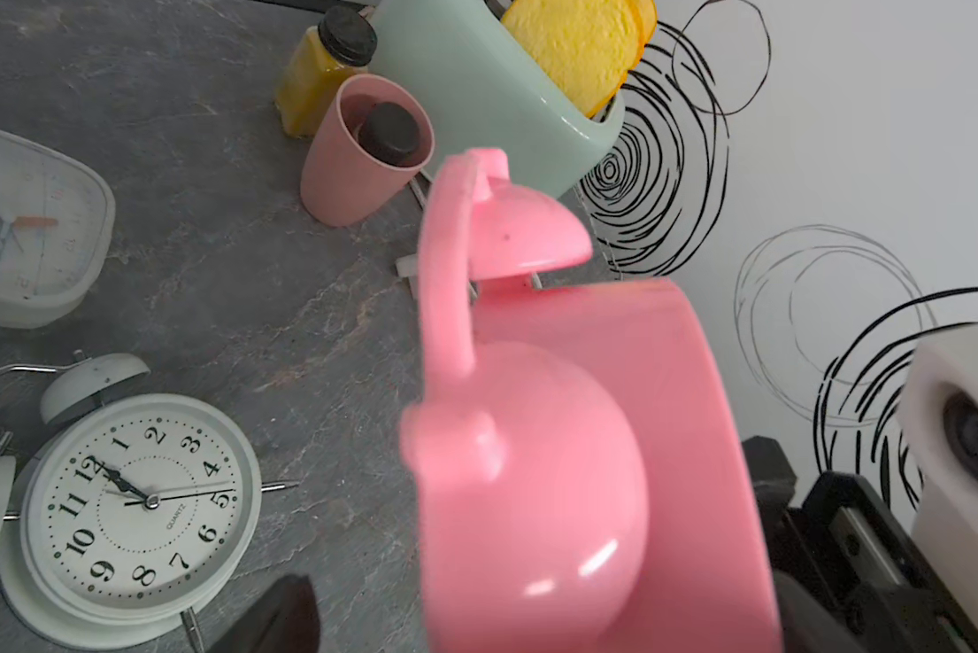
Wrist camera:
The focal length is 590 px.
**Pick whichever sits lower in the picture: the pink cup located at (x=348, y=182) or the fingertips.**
the fingertips

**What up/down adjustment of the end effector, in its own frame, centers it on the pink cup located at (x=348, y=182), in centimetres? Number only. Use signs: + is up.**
-6.4

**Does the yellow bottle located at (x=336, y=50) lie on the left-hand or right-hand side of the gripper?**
left

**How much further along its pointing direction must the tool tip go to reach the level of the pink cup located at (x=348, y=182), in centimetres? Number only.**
35.1

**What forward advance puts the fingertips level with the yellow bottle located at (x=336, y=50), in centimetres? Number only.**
39.7

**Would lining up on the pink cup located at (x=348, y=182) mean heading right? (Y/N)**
N

